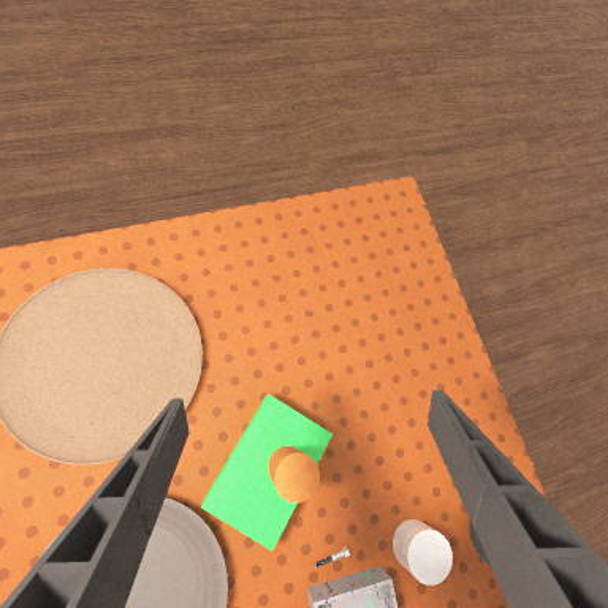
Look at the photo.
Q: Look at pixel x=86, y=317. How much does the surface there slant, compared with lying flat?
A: 0 degrees
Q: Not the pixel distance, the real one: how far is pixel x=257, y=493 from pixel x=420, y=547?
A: 15 centimeters
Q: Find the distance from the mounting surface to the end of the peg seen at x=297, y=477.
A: 5 centimeters
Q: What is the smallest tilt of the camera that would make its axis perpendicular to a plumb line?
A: 71 degrees
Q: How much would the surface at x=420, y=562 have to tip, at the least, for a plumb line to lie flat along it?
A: 89 degrees
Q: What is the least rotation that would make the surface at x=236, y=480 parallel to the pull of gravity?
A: 90 degrees
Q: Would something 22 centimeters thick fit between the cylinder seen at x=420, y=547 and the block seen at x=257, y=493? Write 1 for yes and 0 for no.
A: 0
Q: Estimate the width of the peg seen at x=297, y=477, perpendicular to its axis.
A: 3 centimeters
